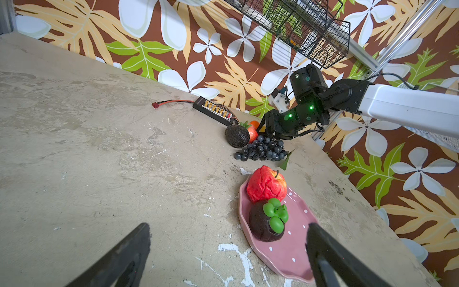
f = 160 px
Q1. To grasp the dark fruit at <236, 133>, what opening width is needed? Measure in millimetres.
A1. Best guess: 66 millimetres.

Q2. Which one is more distant from the lens: the red apple or the dark fruit at <236, 133>?
A2. It's the dark fruit.

Q3. Now find how far the dark fruit at <236, 133> is from the red apple at <266, 185>. Measure in millimetres.
A3. 171 millimetres or so.

